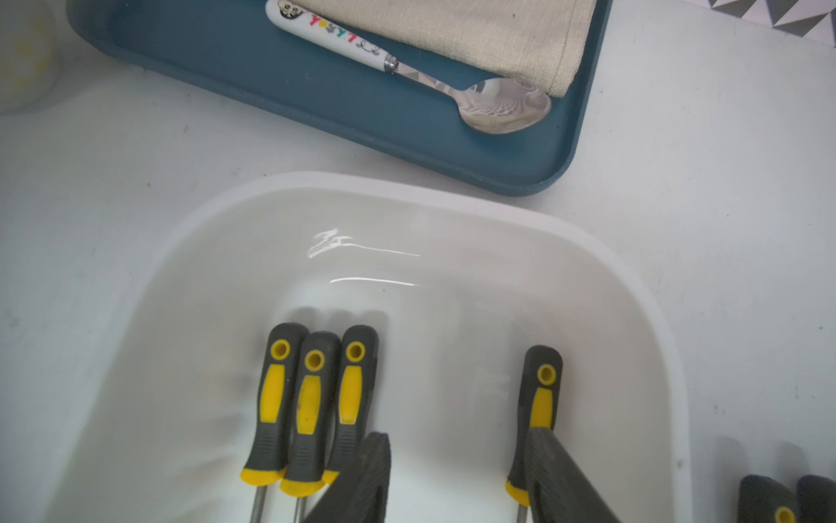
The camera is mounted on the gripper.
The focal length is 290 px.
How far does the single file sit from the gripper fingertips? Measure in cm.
5.7 centimeters
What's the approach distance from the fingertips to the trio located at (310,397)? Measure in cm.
2.8 centimeters
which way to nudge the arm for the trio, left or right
Left
